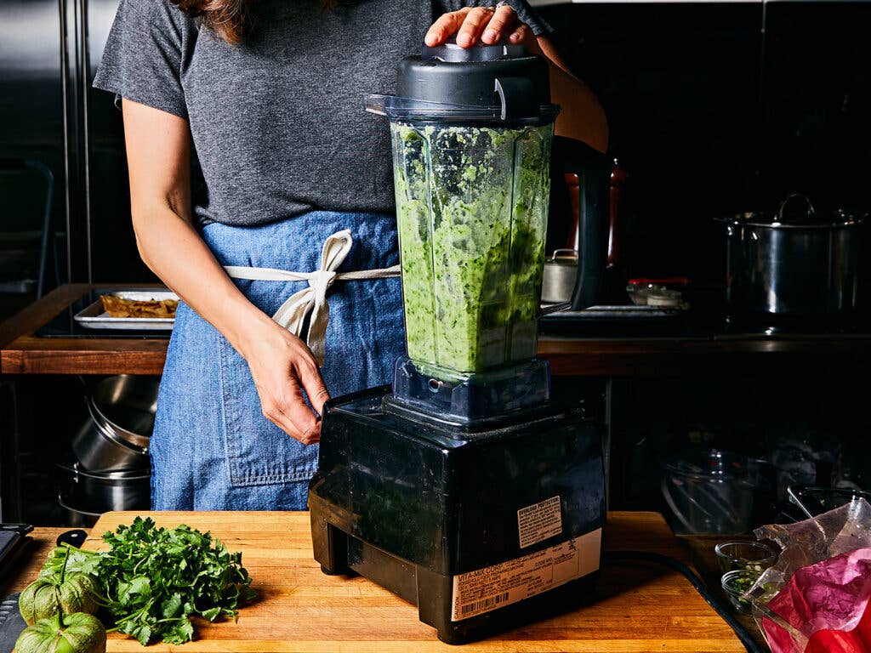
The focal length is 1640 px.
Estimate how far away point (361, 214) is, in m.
1.78
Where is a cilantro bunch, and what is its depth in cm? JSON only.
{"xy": [162, 580], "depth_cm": 132.5}
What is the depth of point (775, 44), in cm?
300.0
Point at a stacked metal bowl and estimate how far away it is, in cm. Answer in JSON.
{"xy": [111, 451], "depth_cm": 241.0}
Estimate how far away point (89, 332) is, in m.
2.45
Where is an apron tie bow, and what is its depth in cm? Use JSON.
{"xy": [315, 290], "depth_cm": 177.6}
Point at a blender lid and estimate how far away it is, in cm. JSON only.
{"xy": [469, 86], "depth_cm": 127.3}
